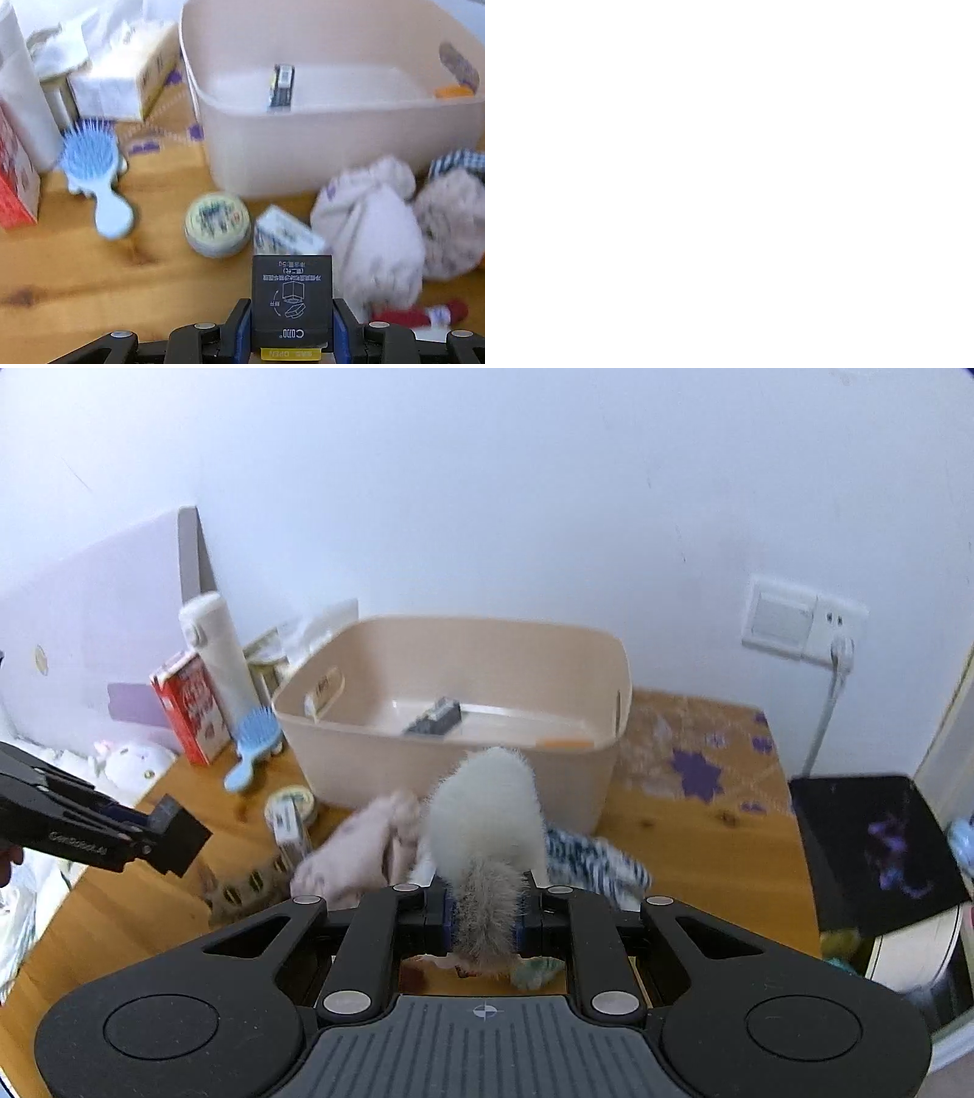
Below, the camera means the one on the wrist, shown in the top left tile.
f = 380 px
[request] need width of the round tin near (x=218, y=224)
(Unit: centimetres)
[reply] approximately 5 cm
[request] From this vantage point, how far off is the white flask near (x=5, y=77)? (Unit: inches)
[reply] approximately 9 in
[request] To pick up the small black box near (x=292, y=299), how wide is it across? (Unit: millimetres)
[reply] approximately 28 mm
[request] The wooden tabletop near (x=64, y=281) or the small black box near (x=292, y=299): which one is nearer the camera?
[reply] the small black box
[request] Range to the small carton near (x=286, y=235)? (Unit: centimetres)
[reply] approximately 25 cm
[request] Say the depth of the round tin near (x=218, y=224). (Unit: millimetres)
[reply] approximately 301 mm
